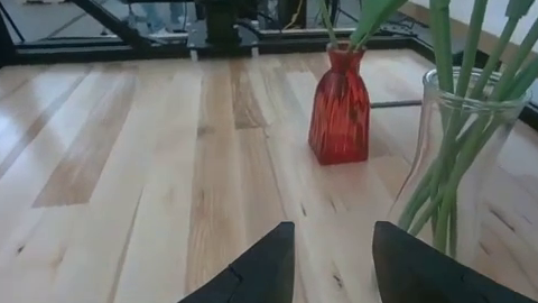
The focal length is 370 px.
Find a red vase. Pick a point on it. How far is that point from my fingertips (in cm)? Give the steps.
Where the fingertips would meet: at (335, 234), depth ≈ 10.9 cm
Red vase: at (340, 112), depth ≈ 35.1 cm
Forward = object depth − fingertip depth = 35.1 − 10.9 = 24.2 cm
Right of the fingertips ≈ 2.8 cm
Down from the fingertips ≈ -7.6 cm
Distance = √(forward² + right² + down²) = √(24.2² + 2.8² + (-7.6)²) = 25.5 cm
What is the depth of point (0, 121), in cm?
43.0
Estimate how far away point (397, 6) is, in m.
0.28
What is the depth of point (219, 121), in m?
0.44
